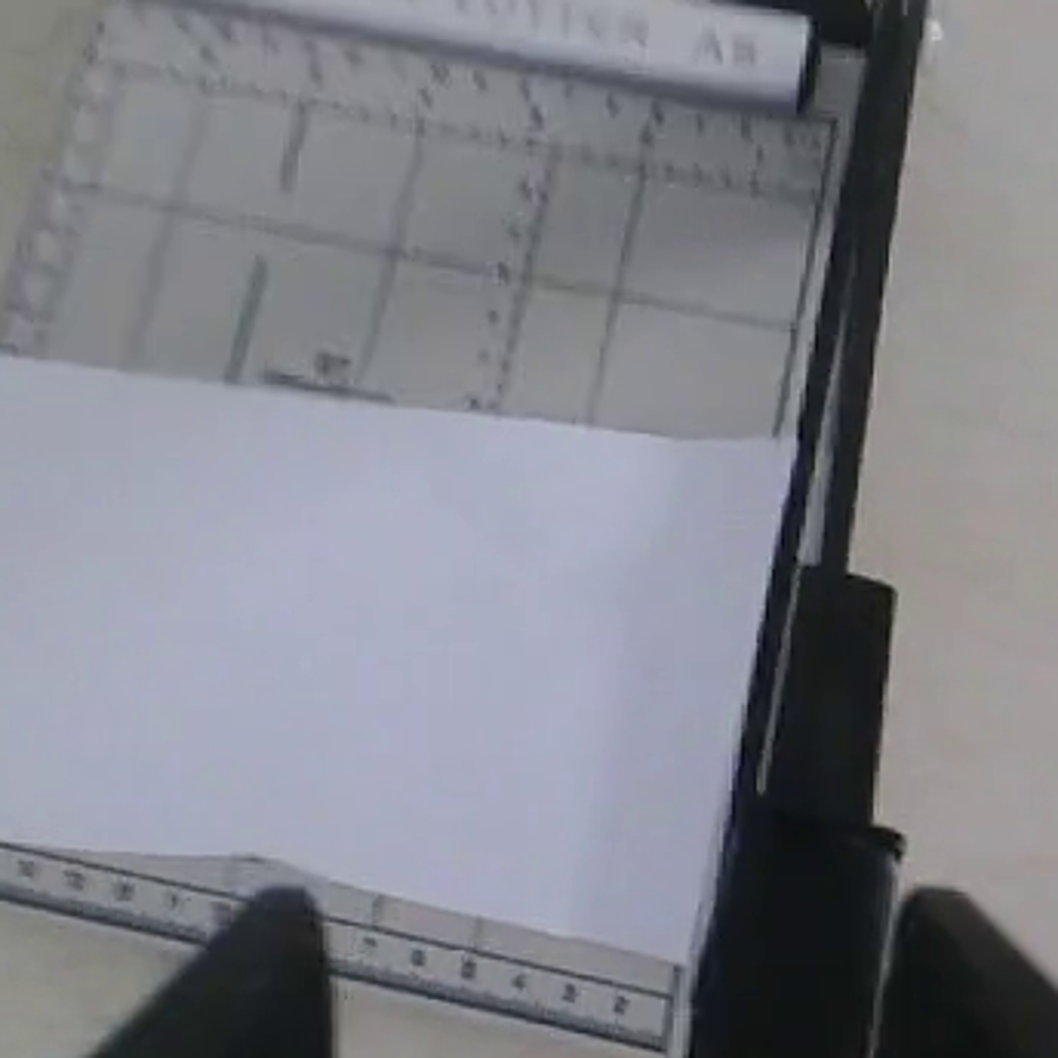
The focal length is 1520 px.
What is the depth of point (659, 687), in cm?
30.5
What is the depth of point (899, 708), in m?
0.340
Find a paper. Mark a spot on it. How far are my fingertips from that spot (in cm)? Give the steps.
Where the fingertips would meet: pixel (610, 1002), depth ≈ 12.1 cm
Paper: pixel (422, 656), depth ≈ 31.0 cm
Forward = object depth - fingertip depth = 31.0 - 12.1 = 18.9 cm
Right of the fingertips ≈ -3.8 cm
Down from the fingertips ≈ -1.7 cm
Total distance = √(forward² + right² + down²) = √(18.9² + (-3.8)² + (-1.7)²) = 19.4 cm
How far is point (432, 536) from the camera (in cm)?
31.6
